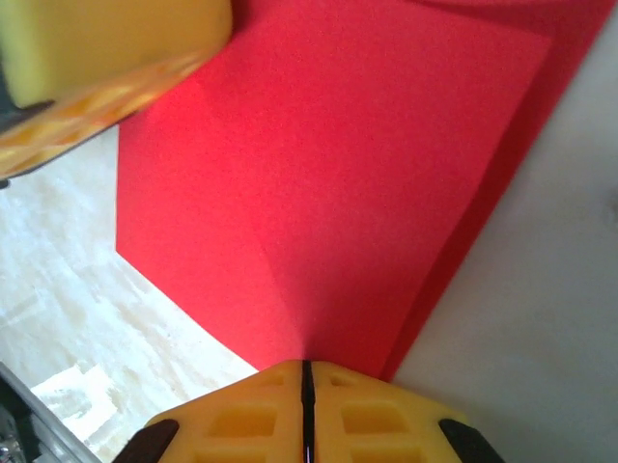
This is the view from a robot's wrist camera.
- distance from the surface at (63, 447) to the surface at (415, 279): 28.1 cm
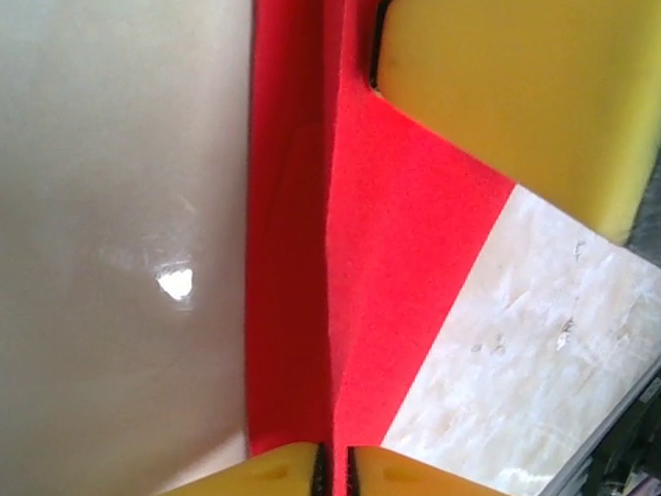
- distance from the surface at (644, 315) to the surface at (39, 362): 34.6 cm
